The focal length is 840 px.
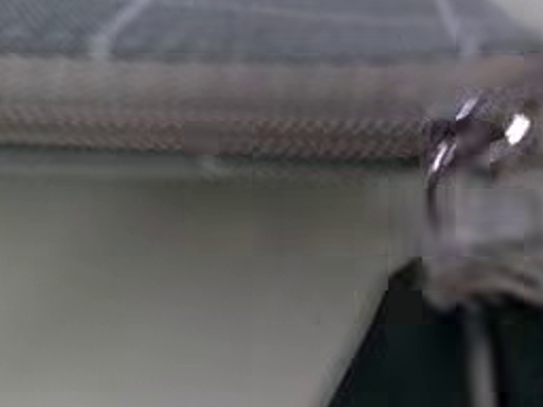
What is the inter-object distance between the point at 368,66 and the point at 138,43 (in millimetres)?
21

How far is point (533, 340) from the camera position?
68 millimetres

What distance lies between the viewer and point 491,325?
72 mm

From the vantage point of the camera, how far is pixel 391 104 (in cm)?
7.8

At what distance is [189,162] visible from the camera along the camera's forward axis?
79 mm

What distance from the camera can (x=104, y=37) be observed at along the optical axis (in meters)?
0.080

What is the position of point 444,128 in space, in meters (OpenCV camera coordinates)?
(0.016, -0.007, 0.078)

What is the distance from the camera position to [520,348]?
67 millimetres

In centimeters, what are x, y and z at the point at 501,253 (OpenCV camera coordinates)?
(2.0, 0.4, 7.2)

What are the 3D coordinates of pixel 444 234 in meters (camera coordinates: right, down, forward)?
(0.015, 0.003, 0.073)

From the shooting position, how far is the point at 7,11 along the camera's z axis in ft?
0.288

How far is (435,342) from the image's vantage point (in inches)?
2.78

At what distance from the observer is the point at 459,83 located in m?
0.079
